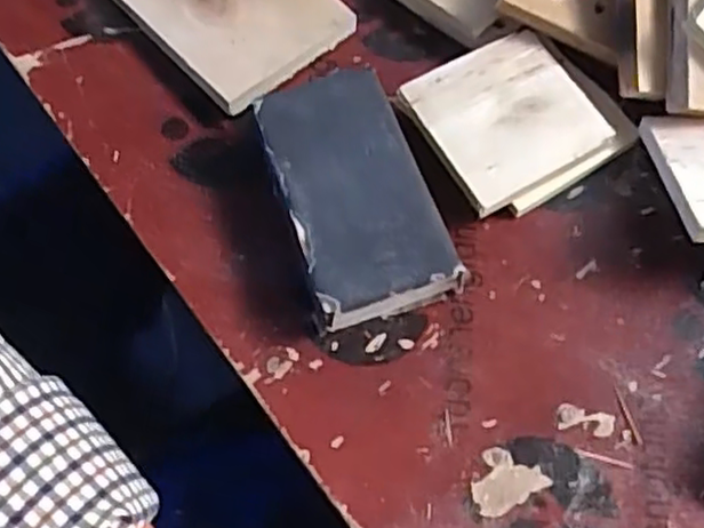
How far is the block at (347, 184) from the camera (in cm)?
43.4
